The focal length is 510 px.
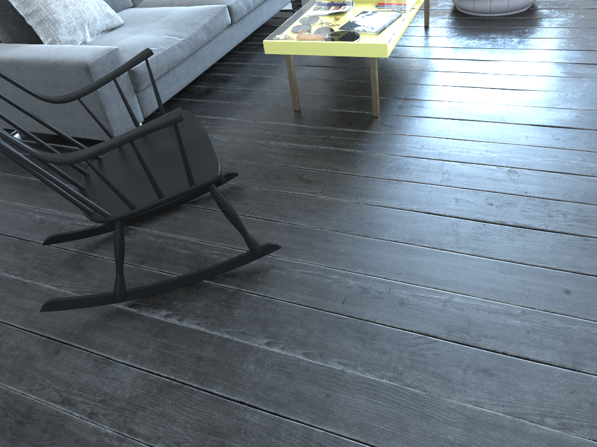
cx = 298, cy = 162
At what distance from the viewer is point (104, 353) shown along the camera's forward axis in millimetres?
1525

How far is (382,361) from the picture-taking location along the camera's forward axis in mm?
1379

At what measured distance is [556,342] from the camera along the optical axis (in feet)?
4.46

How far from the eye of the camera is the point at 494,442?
1169mm

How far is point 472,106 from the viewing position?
245 centimetres

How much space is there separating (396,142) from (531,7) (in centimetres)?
190

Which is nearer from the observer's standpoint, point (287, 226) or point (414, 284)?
point (414, 284)

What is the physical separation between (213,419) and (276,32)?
10.8 metres

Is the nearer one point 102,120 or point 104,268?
point 104,268

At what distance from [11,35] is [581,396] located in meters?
2.91

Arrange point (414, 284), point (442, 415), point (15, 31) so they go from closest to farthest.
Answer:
point (442, 415)
point (414, 284)
point (15, 31)

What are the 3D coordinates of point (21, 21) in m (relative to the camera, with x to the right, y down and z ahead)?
(-1.48, -0.75, 2.74)

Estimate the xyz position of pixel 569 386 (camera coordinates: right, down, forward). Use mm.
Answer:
(662, 548, 1255)

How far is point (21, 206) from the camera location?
2246 millimetres

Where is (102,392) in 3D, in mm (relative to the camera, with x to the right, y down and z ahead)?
(-540, 634, 1413)

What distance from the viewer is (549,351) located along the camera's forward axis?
134cm

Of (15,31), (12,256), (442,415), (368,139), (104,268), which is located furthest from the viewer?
(15,31)

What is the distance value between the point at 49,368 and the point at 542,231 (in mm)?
1596

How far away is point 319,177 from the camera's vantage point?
2.13m

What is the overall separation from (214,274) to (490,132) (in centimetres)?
134

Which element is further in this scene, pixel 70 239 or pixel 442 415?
pixel 70 239

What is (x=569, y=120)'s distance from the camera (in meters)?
2.23

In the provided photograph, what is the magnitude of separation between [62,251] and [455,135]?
5.51 feet
